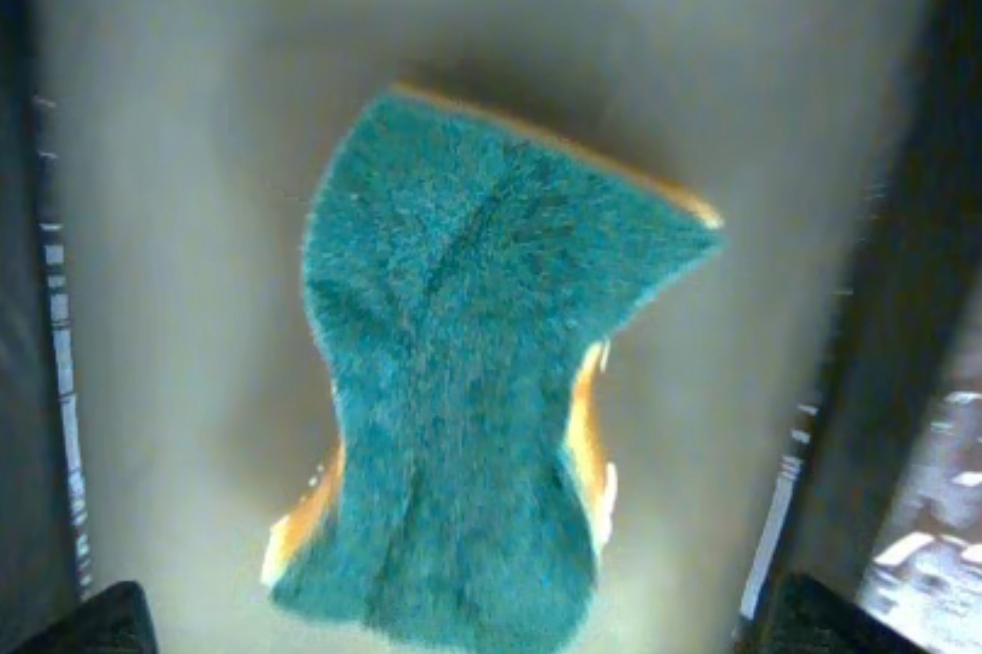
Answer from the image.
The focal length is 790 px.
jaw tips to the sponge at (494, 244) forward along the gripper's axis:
65 millimeters.
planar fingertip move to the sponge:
Right: 6 millimeters, then up: 25 millimeters.
